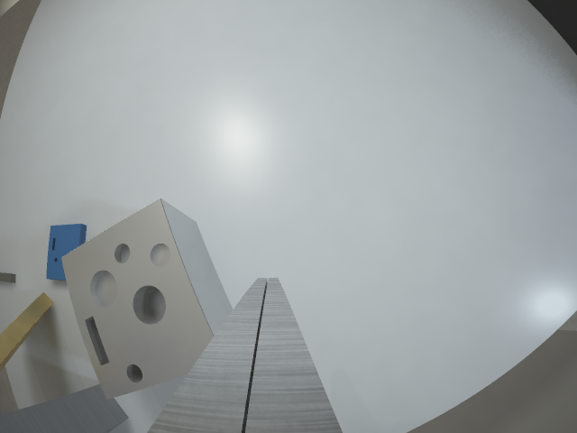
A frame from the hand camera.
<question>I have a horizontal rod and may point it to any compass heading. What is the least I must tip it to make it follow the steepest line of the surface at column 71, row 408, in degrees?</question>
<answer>Approximately 90 degrees.</answer>
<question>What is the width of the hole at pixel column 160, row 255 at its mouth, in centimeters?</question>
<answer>Approximately 1.7 centimetres.</answer>
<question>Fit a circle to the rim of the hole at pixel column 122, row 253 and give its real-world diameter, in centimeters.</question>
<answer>Approximately 1.5 centimetres.</answer>
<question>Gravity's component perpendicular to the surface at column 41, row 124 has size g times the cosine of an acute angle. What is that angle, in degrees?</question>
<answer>Approximately 0 degrees.</answer>
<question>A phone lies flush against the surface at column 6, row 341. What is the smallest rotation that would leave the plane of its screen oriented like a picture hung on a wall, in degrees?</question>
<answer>Approximately 0 degrees.</answer>
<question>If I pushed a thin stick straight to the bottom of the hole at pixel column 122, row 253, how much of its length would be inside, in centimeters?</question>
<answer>Approximately 0.8 centimetres.</answer>
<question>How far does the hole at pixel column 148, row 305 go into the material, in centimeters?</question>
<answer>Approximately 2.3 centimetres.</answer>
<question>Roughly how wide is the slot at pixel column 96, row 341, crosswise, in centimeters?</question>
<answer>Approximately 1.1 centimetres.</answer>
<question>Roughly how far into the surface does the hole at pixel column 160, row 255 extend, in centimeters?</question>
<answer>Approximately 0.4 centimetres.</answer>
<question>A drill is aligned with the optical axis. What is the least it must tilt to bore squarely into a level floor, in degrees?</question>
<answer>Approximately 15 degrees.</answer>
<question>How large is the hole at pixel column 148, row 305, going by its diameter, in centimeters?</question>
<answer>Approximately 2.9 centimetres.</answer>
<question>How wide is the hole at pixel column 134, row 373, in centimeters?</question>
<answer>Approximately 1.5 centimetres.</answer>
